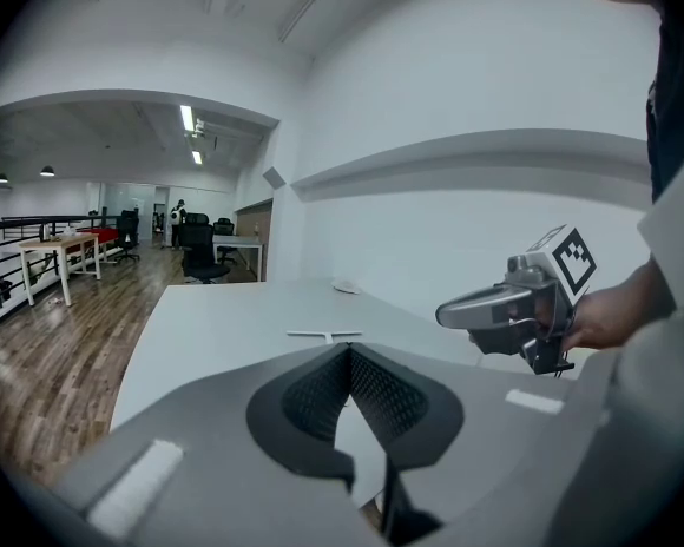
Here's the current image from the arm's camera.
* **the squeegee seen at (327,336) depth from viewpoint:** 52.0cm.
* **range to pixel (221,237):** 295.2cm.
* **pixel (341,232) vs pixel (232,289) closest:** Pixel (232,289).
